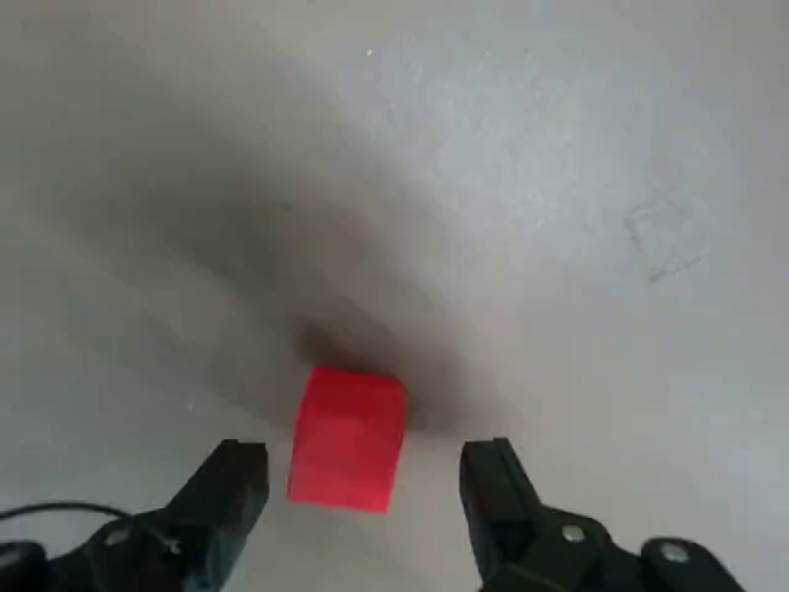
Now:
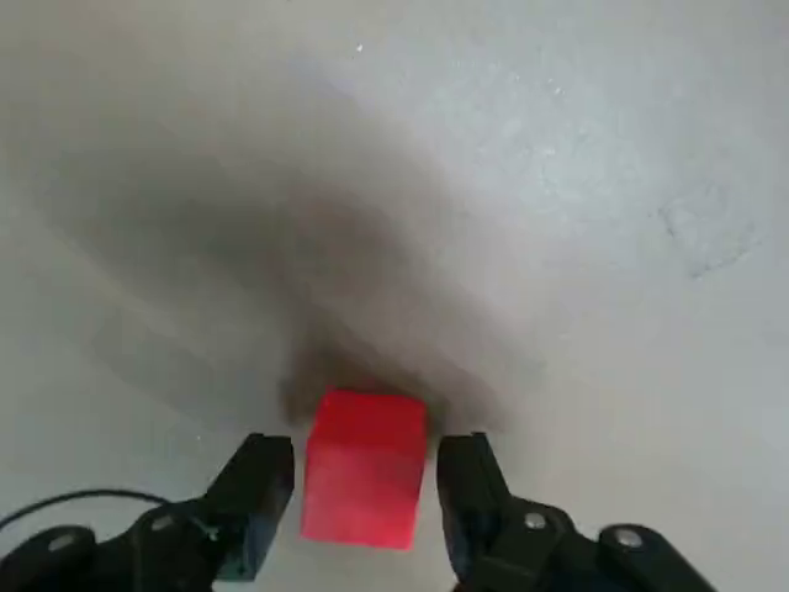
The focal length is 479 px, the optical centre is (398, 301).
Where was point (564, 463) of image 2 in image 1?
[530, 446]
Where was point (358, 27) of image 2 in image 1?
[360, 39]
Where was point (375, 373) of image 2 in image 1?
[361, 356]
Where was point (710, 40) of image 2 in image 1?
[674, 69]
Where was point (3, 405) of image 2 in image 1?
out of view
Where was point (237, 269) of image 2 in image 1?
[237, 254]
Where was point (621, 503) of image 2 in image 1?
[582, 486]
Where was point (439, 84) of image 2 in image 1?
[431, 94]
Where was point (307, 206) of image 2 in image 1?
[306, 199]
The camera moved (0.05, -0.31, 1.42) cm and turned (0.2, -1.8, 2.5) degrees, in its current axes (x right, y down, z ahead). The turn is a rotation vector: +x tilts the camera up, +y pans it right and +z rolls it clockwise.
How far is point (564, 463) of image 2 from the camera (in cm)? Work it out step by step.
Match in image 1: (530, 446)
Lens distortion: small
Corrected for the turn = (530, 446) rotated by (-0.2, 1.8, -2.5) degrees = (553, 443)
Parallax in y = 443 - 463 = -20 px
Pixels from centre = 443 - 301 = 142 px
Depth = (focal length * move down - pixels from centre * move ahead) / parallax = (479 * (-0.31) - 142 * 1.42) / (-20) = (-148.49 - 201.64) / (-20) = -350.13 / (-20) = 17.5 cm
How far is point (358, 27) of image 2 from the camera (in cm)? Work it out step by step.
Match in image 1: (360, 39)
Lens distortion: small
Corrected for the turn = (360, 39) rotated by (-0.2, 1.8, -2.5) degrees = (364, 43)
Parallax in y = 43 - 27 = 16 px
Pixels from centre = 43 - 301 = -258 px
Depth = (focal length * move down - pixels from centre * move ahead) / parallax = (479 * (-0.31) - (-258) * 1.42) / 16 = (-148.49 - (-366.36)) / 16 = 217.87 / 16 = 13.6 cm
